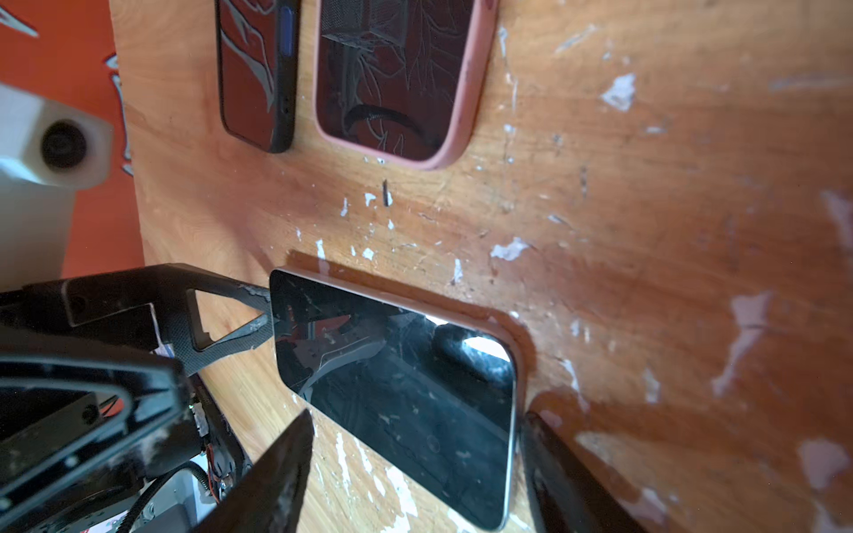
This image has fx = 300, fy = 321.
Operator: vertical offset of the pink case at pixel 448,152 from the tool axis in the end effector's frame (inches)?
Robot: up by 3
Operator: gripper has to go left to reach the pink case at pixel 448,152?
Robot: No
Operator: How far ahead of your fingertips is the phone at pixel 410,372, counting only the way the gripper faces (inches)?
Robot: 1
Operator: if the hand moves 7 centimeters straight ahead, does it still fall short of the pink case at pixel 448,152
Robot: No
